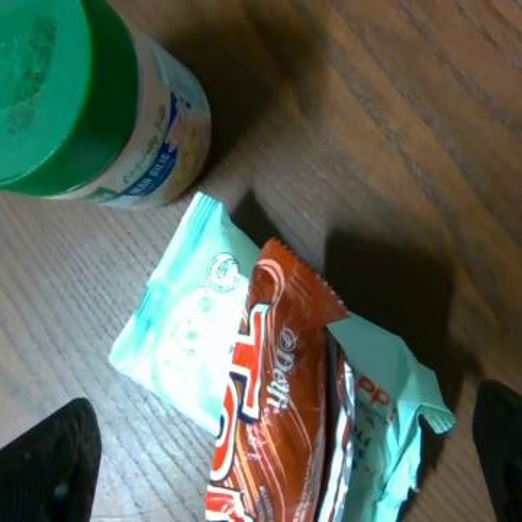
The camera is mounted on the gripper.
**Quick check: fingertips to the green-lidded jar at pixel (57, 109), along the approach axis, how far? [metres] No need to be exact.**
About 0.06 metres, forward only.

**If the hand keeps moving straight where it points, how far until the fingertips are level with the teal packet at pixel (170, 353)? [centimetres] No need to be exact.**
I'd say 8 centimetres.

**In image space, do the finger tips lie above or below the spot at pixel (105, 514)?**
In the picture, the finger tips are above the spot at pixel (105, 514).

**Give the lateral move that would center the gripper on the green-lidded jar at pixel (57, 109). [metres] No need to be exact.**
Something like 0.06 metres to the left.

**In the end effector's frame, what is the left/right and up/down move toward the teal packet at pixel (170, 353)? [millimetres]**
Go 41 millimetres to the left and 40 millimetres down.

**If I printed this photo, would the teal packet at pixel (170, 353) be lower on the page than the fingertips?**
No.

